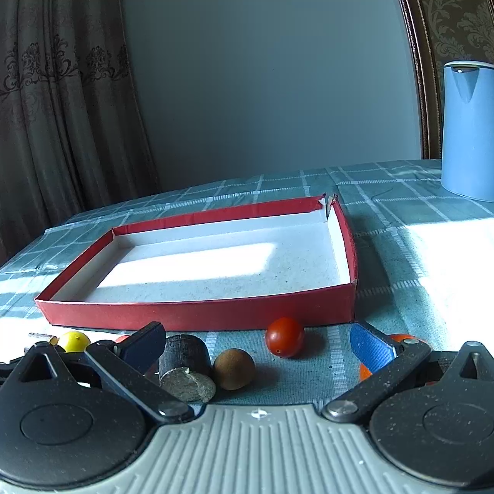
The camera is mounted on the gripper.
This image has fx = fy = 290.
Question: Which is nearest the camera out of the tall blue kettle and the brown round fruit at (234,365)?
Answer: brown round fruit

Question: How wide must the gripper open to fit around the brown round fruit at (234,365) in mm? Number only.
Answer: 25

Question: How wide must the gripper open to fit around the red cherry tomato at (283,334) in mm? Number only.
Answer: 25

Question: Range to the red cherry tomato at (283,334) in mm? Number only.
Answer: 178

